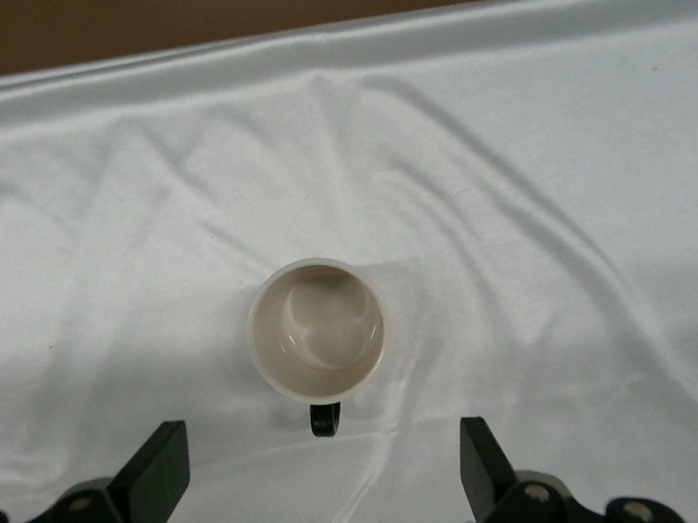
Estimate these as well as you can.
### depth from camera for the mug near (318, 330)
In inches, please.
15.1 inches.

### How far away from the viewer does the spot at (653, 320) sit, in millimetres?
367 millimetres.

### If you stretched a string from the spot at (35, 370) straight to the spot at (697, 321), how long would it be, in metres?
0.556 metres.

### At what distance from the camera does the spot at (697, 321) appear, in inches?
14.3 inches.

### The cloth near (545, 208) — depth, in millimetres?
376 millimetres.

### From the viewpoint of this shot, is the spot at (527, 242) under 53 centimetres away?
Yes.

